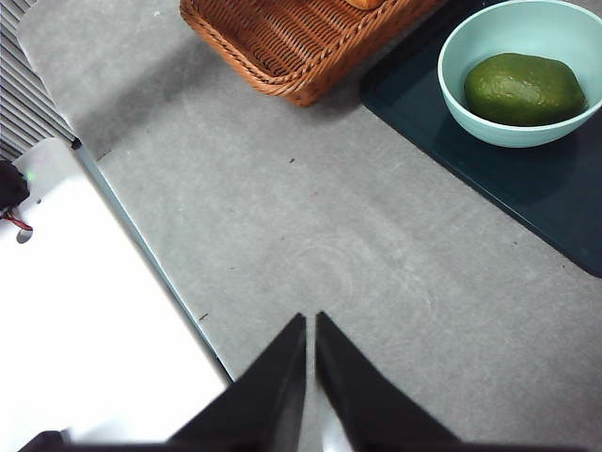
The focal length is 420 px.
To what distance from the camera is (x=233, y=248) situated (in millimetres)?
370

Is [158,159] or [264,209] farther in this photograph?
[158,159]

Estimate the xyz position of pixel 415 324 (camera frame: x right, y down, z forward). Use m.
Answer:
(0.077, 0.072, 0.307)

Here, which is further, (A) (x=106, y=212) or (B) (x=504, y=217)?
(A) (x=106, y=212)

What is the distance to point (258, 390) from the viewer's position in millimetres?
80

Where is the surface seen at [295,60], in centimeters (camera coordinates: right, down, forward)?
(-1.3, -16.5, 42.8)

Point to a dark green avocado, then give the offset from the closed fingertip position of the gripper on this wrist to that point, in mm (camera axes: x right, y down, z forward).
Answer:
(524, 89), offset (151, -125, 177)

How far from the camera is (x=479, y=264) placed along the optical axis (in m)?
0.313

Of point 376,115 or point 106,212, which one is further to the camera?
point 106,212

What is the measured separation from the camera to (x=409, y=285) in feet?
1.048

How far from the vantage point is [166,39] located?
1.656ft

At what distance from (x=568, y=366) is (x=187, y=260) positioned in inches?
11.78

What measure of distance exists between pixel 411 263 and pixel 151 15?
44.6 cm

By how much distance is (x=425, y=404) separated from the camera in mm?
285

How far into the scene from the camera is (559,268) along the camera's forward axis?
298mm

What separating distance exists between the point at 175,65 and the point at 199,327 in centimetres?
30.3

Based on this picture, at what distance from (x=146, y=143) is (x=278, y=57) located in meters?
0.164

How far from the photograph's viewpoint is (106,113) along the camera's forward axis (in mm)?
478
